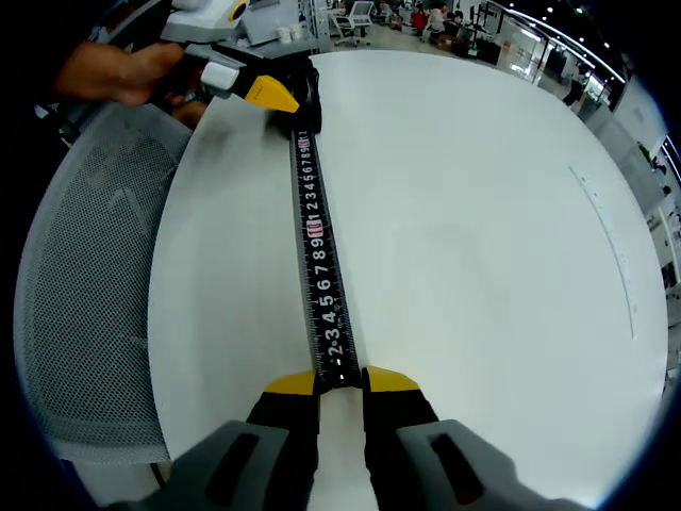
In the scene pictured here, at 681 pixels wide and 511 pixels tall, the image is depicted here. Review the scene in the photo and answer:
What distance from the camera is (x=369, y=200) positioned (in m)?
0.174

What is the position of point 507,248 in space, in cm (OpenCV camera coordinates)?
(13.7, -1.3, 15.4)

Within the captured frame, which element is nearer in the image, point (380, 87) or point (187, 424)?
point (187, 424)

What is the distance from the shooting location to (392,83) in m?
0.265

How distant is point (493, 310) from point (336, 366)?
0.385 feet

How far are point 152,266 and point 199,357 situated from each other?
110 millimetres

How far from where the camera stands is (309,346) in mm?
135

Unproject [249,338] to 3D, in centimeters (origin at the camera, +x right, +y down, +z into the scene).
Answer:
(-6.5, 5.1, 13.8)

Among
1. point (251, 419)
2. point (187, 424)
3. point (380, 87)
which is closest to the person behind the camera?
point (251, 419)

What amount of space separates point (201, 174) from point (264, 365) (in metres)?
0.215

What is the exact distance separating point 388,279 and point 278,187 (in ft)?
0.401

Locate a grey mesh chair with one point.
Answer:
(85, 266)

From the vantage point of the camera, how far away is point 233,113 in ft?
0.837

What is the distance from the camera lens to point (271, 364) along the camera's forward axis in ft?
0.430

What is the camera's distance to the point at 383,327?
0.452ft

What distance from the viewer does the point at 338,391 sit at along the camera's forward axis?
122mm

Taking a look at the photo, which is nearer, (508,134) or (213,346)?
(213,346)

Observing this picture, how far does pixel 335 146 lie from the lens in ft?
0.663
